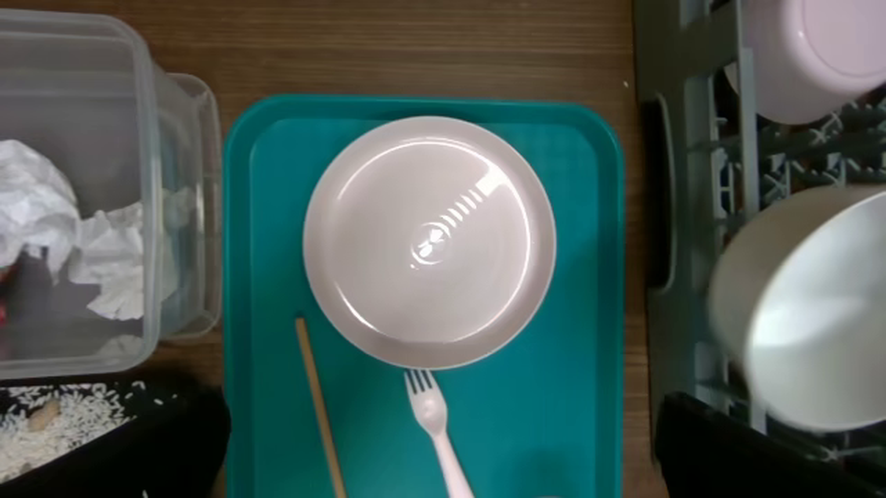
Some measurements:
[request] If someone crossed the thin wooden stick at (299, 320) over to the gripper's opposite side, would it move left or right as seen by the camera?
[reply] Right
[request] As a diptych made by cutting this image in two, which panel omits the thin wooden stick at (299, 320), left or right?
[reply] Right
